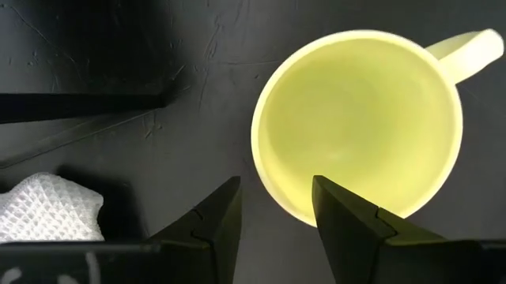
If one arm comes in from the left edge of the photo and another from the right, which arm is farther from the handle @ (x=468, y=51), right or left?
left

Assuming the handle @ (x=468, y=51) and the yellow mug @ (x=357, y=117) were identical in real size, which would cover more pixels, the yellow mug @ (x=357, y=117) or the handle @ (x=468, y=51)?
the handle

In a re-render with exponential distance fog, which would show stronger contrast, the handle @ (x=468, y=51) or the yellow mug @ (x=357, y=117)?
the handle

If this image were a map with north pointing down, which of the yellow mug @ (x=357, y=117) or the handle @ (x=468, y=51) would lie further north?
the yellow mug

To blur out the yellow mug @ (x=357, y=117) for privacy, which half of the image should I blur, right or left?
right

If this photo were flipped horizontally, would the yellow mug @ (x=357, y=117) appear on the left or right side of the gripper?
left

